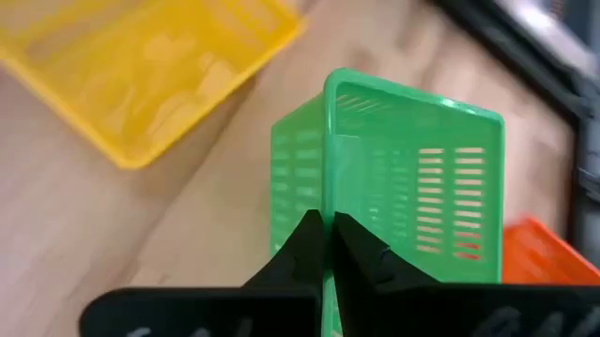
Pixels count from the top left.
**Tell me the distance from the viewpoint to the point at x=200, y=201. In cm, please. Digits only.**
21.3

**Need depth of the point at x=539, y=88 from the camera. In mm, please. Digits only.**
418

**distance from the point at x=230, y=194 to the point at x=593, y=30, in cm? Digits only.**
71.4

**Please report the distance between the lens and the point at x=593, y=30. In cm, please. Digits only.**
54.8

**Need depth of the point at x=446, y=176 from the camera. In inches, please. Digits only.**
7.6

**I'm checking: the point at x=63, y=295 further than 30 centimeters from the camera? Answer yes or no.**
no

